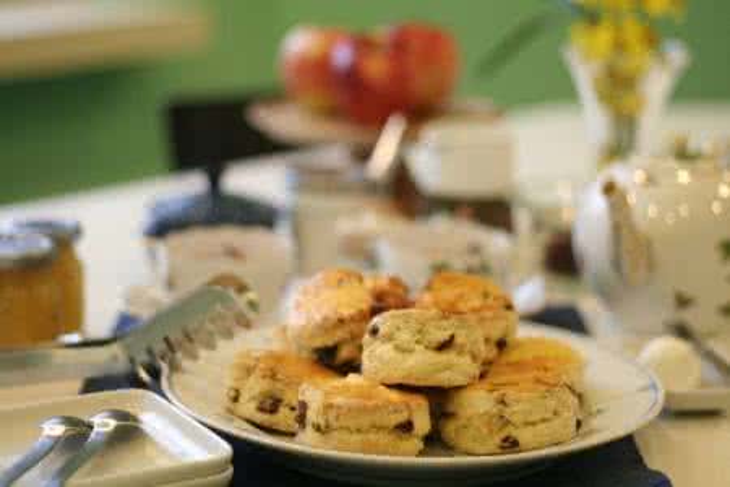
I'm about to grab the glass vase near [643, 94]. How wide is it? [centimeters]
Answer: 8 cm
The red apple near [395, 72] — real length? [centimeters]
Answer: 10 cm
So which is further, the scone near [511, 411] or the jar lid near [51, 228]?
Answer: the jar lid
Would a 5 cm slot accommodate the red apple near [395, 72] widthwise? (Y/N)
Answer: N
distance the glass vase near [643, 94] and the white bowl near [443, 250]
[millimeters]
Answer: 283 mm
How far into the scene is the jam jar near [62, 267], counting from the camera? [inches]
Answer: 49 in
